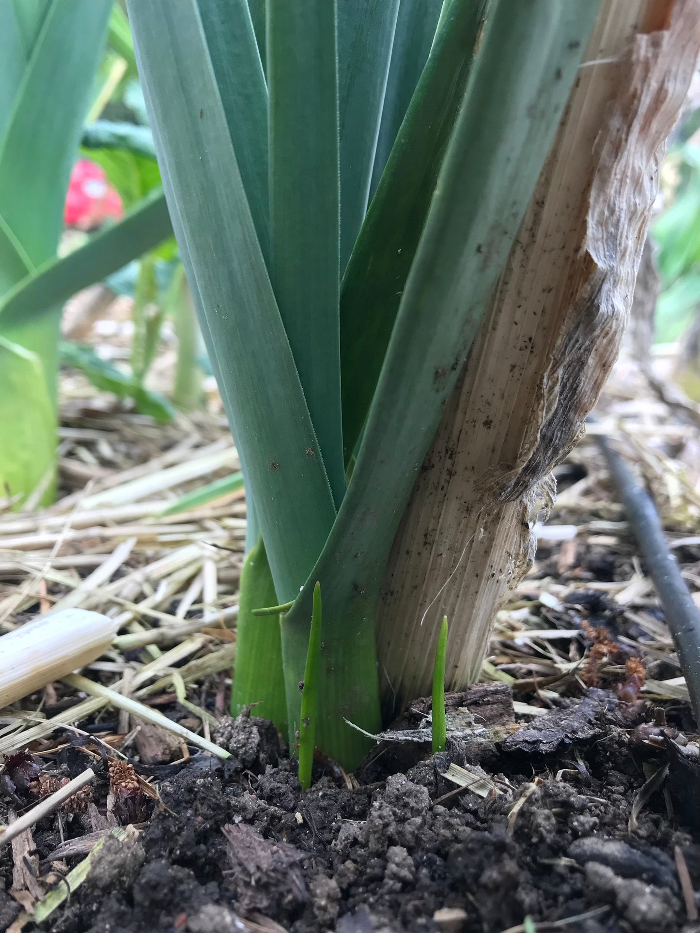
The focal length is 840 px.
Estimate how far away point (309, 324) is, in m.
0.212
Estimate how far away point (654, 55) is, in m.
0.178
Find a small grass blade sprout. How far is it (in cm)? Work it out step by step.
Position in the image: (310, 697)
Endpoints: (303, 788), (318, 583)
Apparent size = sqrt((318 - 303)^2 + (788 - 583)^2) = 206 px
Actual size: about 5.3 cm
Distance = focal length * actual size / apparent size = 840 * 5.3 / 206 = 21.6 cm
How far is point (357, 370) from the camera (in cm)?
23.1
